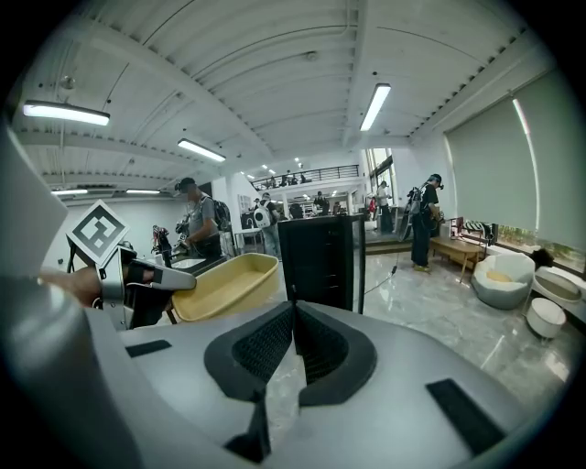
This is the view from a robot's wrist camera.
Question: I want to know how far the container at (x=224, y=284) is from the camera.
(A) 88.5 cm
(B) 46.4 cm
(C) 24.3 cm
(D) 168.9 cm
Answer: C

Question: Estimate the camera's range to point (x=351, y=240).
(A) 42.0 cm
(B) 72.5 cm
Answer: B

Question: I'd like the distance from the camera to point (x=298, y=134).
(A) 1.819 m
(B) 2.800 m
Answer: B

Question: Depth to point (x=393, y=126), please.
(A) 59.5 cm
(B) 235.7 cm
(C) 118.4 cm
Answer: B

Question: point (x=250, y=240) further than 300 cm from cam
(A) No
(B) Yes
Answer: B

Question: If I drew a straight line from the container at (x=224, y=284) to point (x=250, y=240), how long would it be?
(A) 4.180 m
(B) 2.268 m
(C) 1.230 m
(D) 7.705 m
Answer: A

